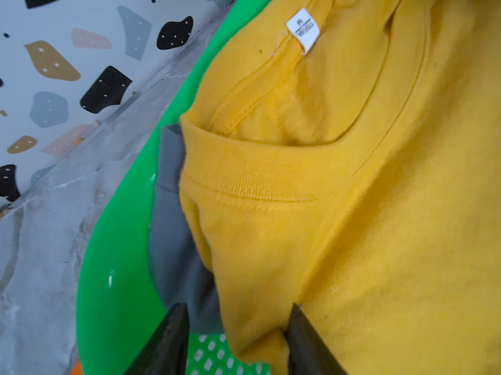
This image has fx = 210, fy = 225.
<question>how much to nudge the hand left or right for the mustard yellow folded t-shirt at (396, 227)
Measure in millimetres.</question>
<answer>right: 75 mm</answer>
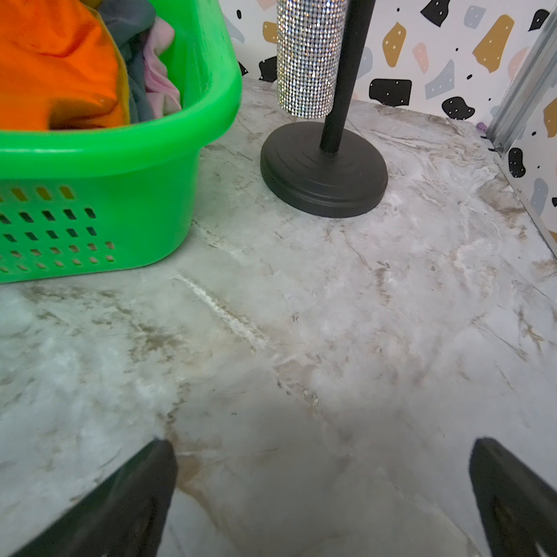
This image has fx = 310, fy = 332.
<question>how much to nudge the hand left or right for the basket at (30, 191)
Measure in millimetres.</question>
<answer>left: 111 mm</answer>
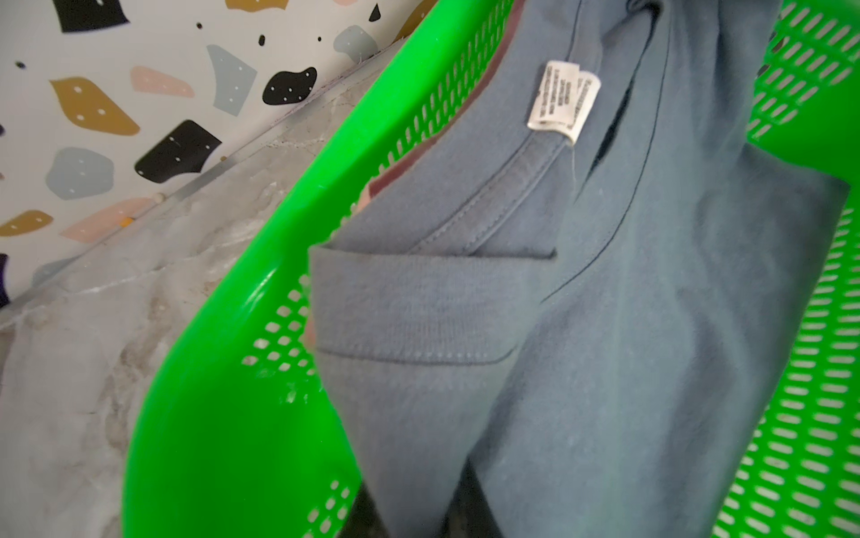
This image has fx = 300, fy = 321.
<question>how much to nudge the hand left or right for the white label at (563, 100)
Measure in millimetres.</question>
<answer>right: 48 mm</answer>
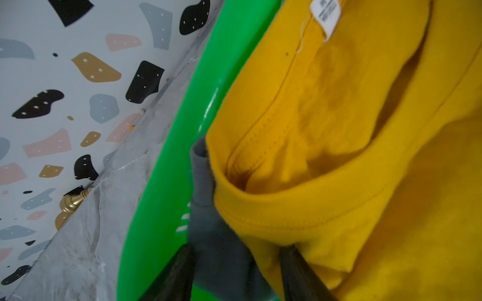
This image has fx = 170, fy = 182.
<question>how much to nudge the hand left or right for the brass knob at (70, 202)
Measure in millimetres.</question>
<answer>left: 250 mm</answer>
